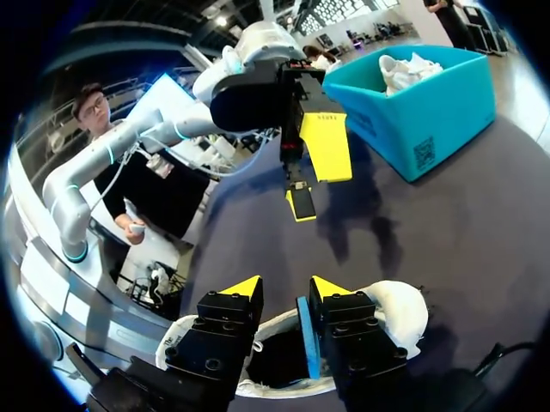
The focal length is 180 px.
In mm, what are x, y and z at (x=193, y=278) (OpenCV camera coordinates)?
(-283, 205, 469)

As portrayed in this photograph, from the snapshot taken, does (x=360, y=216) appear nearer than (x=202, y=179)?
Yes

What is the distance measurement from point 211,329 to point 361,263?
0.203 meters

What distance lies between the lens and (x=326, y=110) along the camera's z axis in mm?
92

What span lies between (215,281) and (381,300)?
0.404 m

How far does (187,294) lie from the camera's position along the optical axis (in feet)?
1.438

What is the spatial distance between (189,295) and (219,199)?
414 mm

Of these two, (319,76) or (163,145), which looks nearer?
(319,76)

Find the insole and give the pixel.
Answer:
[304, 340]

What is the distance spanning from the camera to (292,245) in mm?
316

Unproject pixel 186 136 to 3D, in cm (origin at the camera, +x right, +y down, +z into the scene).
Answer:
(-27.0, -20.0, 39.8)

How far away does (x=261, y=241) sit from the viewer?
0.374m

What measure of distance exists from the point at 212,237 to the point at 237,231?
14.2 centimetres

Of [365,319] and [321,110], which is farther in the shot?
[321,110]

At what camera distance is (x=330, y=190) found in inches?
13.27

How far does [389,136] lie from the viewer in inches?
8.19

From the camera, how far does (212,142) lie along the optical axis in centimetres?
408.4

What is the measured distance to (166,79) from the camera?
110.5cm
